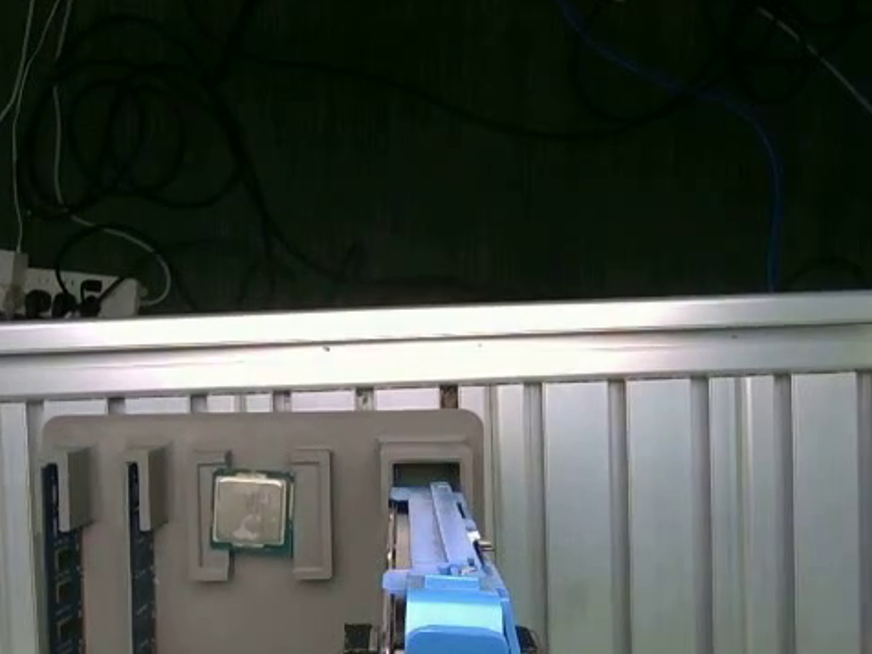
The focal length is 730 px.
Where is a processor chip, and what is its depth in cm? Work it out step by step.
Location: (250, 501)
Endpoints: (212, 509), (289, 512)
Apparent size = sqrt((289 - 212)^2 + (512 - 509)^2) = 77 px
Physical size: about 3.5 cm
Depth = focal length * physical size / apparent size = 730 * 3.5 / 77 = 33.2 cm
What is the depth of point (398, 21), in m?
1.153
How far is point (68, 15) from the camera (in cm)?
116.6
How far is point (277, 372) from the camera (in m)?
0.345
